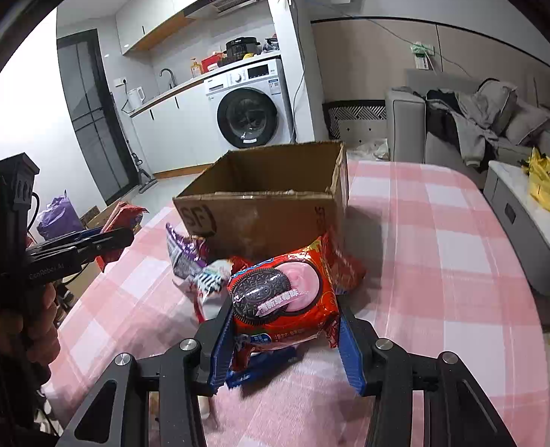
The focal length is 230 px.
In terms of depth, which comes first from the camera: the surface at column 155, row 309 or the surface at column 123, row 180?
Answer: The surface at column 155, row 309.
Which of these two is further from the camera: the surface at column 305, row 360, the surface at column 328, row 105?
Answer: The surface at column 328, row 105.
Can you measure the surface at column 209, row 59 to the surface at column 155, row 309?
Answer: ~2.99 m.
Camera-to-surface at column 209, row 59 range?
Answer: ~2.25 m.
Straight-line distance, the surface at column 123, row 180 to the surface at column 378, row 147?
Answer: ~3.13 m.
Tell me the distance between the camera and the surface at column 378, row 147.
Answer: ~2.25 m.
